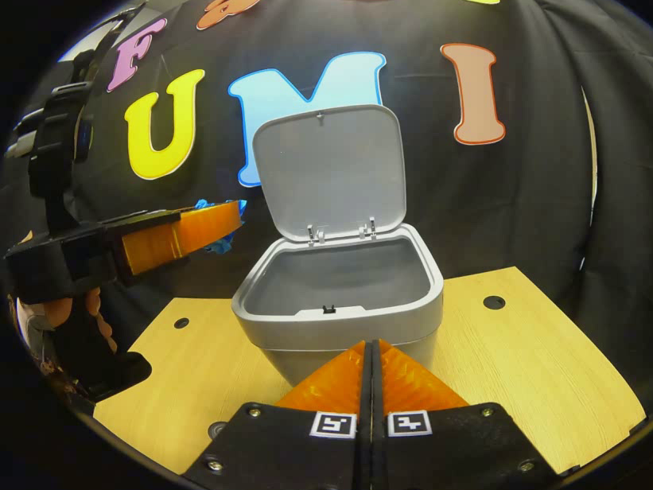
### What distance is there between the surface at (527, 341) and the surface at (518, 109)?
0.612 m

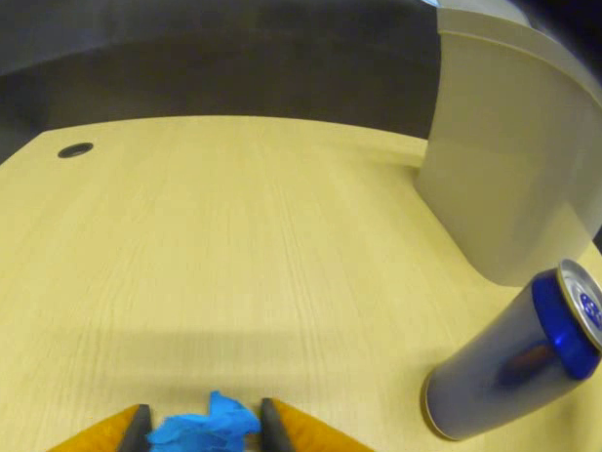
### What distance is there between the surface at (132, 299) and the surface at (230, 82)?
0.461 m

